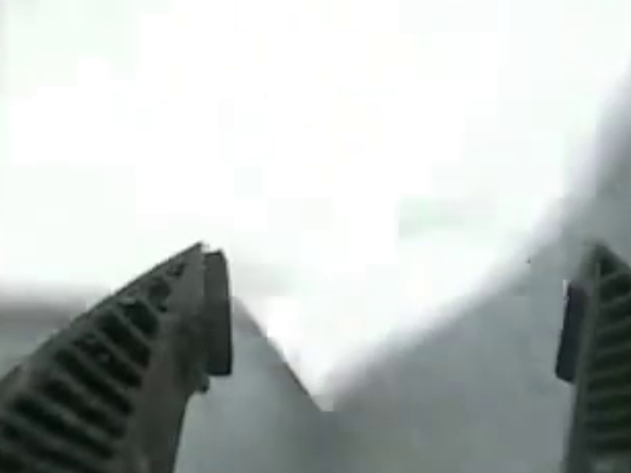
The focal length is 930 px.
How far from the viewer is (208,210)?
0.170m

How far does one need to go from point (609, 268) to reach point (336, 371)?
0.074 m

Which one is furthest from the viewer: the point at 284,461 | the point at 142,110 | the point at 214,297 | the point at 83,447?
the point at 284,461

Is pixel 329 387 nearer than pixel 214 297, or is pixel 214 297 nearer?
pixel 214 297

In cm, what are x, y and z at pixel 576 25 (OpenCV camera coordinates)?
(4.9, -4.0, 17.4)

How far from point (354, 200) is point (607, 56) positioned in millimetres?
55

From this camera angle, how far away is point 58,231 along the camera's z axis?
0.544ft

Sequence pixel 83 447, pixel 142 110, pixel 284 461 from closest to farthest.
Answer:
pixel 83 447
pixel 142 110
pixel 284 461

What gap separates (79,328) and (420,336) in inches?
3.54

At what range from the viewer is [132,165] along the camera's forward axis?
0.165 m

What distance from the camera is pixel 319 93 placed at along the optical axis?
0.551ft

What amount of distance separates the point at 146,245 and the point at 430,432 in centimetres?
7.0

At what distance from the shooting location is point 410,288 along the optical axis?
0.600 feet

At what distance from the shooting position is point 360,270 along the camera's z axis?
0.589ft

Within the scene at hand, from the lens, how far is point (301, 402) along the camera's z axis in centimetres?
18.6

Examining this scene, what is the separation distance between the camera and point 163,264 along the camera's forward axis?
127 millimetres

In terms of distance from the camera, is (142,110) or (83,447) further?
(142,110)

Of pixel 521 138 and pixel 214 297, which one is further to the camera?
pixel 521 138

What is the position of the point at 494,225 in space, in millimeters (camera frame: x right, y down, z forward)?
(35, -2, 183)

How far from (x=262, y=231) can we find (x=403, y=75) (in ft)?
0.128

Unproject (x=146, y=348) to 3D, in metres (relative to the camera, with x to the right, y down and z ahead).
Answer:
(-0.020, 0.013, 0.110)

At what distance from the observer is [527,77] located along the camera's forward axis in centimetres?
17.5

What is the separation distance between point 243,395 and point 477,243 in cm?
5.4
